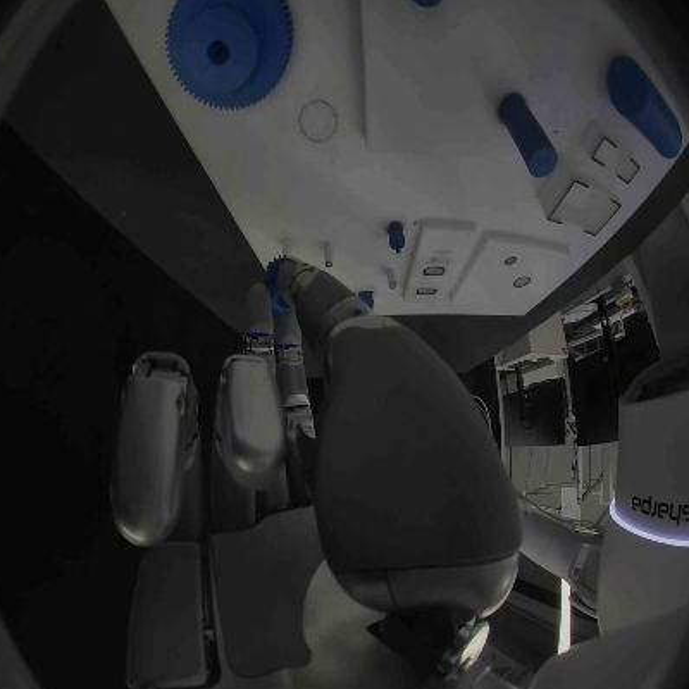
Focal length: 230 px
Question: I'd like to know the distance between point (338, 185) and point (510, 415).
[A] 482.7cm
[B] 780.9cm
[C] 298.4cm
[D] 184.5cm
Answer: [D]

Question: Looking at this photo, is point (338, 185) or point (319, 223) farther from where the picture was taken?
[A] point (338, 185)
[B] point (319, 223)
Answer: [B]

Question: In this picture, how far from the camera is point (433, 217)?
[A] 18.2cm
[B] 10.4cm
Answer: [A]

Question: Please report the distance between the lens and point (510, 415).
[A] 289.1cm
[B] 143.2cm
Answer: [B]

